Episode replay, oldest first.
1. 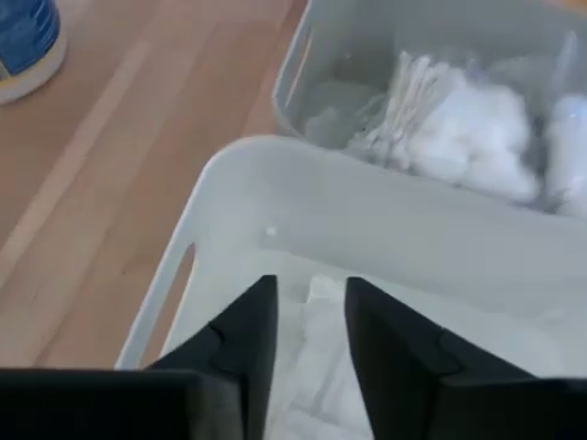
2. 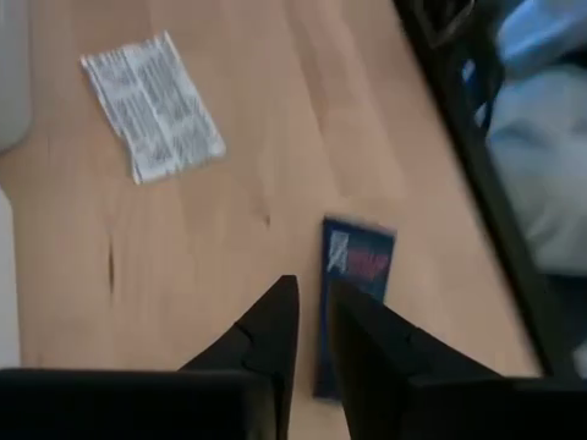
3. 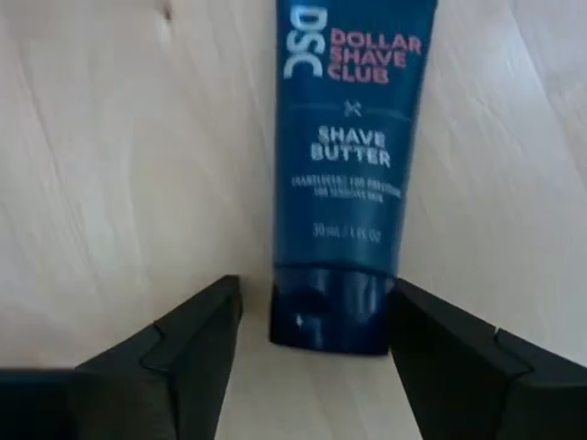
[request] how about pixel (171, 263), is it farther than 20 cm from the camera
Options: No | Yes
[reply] No
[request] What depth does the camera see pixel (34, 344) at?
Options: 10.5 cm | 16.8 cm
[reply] 10.5 cm
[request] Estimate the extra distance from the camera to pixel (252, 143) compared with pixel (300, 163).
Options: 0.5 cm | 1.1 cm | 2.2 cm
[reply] 2.2 cm
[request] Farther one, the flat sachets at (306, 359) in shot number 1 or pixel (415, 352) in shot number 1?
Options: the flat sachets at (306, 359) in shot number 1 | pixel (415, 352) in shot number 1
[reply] the flat sachets at (306, 359) in shot number 1
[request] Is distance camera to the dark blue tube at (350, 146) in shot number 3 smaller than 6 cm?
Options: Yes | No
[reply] No
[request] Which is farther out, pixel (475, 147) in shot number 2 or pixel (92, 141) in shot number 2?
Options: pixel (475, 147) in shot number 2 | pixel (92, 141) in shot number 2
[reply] pixel (475, 147) in shot number 2
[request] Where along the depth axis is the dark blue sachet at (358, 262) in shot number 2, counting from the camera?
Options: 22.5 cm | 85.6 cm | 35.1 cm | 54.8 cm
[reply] 22.5 cm
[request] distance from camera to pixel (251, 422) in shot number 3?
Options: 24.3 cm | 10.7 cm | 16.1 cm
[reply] 10.7 cm
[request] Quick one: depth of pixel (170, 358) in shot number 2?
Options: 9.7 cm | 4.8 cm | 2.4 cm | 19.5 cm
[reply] 19.5 cm
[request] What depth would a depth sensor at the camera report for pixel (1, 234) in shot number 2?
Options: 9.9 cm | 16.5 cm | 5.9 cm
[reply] 16.5 cm
